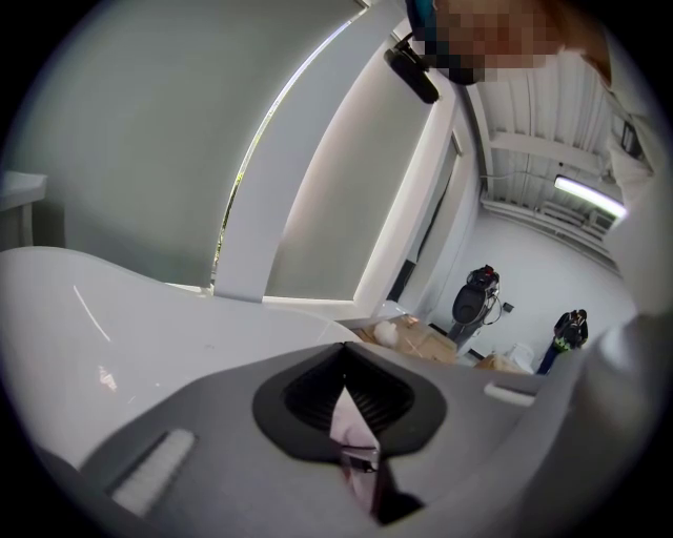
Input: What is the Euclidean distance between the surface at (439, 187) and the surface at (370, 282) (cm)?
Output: 134.5 cm
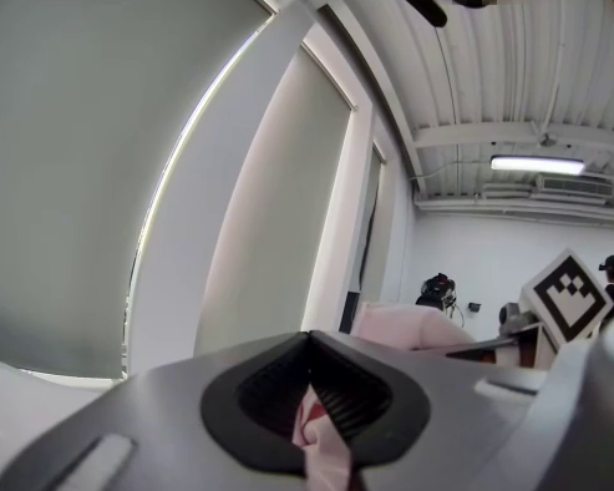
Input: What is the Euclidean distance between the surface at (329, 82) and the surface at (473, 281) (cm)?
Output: 303.9 cm
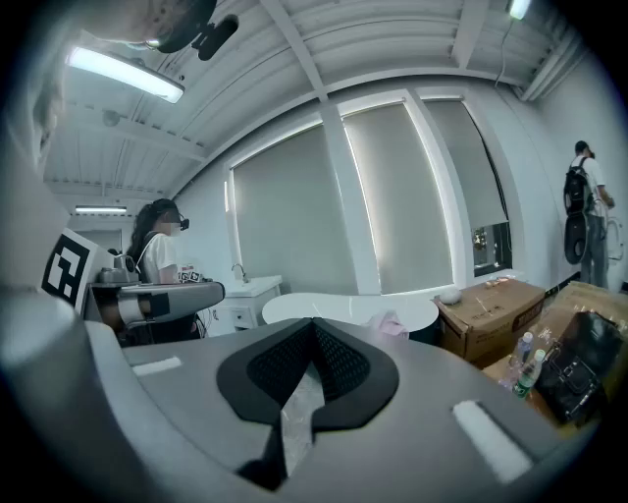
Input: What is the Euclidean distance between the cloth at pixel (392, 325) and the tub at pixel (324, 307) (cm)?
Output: 80.8 cm
